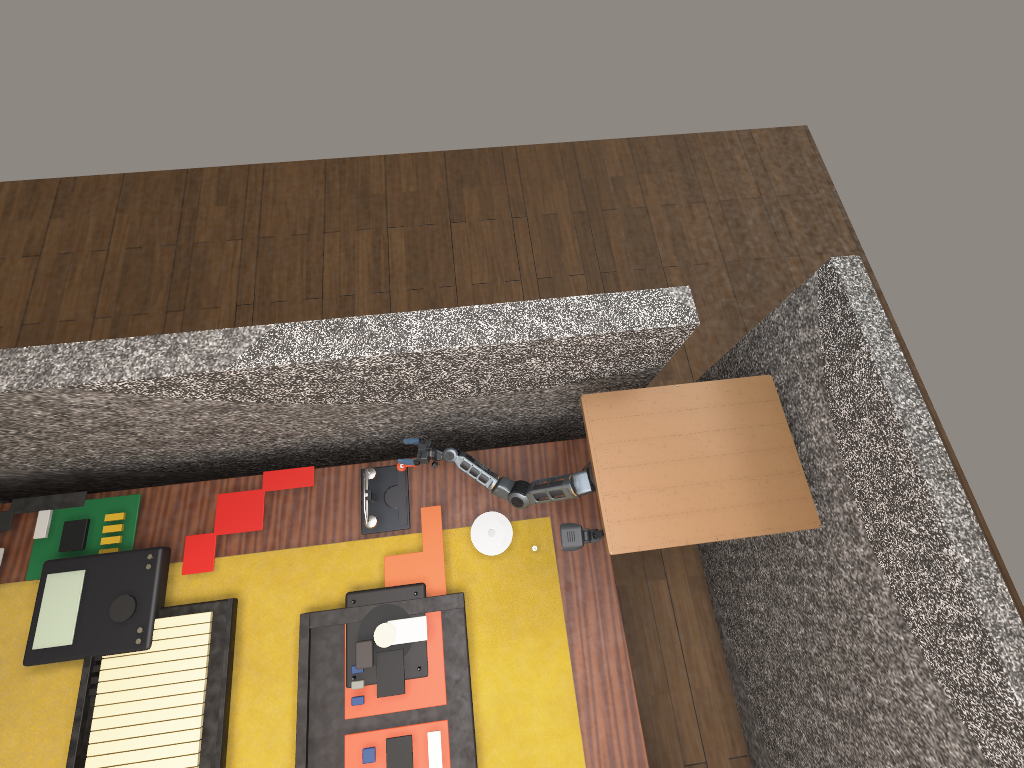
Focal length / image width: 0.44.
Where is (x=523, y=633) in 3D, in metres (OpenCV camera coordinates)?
(0.049, 1.061, 2.013)

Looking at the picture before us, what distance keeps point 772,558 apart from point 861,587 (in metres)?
0.51

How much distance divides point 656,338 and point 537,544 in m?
1.08

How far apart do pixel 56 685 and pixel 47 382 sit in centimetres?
135.5

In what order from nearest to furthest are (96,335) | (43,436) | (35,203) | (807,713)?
(43,436), (807,713), (96,335), (35,203)

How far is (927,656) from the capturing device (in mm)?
1374

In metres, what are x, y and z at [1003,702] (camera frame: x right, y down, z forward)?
(1.219, 0.790, 1.174)

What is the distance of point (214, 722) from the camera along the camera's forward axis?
1.84 m

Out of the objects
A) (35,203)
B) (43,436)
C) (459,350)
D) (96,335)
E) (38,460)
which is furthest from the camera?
(35,203)

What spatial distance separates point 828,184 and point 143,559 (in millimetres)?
5160

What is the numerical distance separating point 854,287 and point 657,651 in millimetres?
2163

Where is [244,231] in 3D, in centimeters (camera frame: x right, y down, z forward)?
(-202.6, -115.5, 358.3)

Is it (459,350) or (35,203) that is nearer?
(459,350)

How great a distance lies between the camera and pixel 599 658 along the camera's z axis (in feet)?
6.55

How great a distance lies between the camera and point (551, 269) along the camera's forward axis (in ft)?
11.60

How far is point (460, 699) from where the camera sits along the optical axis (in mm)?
1895

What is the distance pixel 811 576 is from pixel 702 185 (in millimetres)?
3129

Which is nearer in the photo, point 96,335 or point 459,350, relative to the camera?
point 459,350

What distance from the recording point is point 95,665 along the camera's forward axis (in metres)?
1.88

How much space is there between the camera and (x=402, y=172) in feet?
12.54

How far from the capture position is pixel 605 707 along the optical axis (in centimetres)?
193.5

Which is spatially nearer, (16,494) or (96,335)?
(16,494)

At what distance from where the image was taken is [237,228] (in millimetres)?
3591
